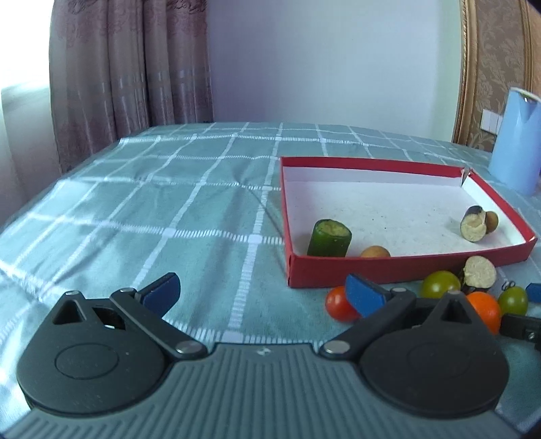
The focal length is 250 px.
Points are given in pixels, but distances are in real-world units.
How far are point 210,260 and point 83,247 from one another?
146mm

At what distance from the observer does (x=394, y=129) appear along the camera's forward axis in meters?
1.006

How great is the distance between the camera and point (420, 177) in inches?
12.63

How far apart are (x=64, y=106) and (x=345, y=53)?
111.5cm

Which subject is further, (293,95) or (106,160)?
(293,95)

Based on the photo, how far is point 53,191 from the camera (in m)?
0.329

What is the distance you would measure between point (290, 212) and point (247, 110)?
43.12 inches

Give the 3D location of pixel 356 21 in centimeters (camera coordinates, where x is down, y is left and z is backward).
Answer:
(-84.3, -40.8, -80.8)

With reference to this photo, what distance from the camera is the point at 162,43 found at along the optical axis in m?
0.782

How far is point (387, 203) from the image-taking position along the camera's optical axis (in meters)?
0.281

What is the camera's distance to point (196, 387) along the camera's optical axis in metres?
0.045

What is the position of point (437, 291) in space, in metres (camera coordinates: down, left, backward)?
(0.056, -0.123, -0.142)

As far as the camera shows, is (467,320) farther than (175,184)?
No

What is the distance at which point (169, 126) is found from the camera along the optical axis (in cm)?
64.3

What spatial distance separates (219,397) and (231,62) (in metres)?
1.343

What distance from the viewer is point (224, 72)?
1145mm

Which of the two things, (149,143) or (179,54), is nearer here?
(149,143)

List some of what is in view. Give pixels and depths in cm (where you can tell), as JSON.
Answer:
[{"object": "teal checked cloth", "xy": [169, 203], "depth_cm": 28.9}, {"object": "red box", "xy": [372, 268], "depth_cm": 16.6}, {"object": "light blue jug", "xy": [516, 149]}]
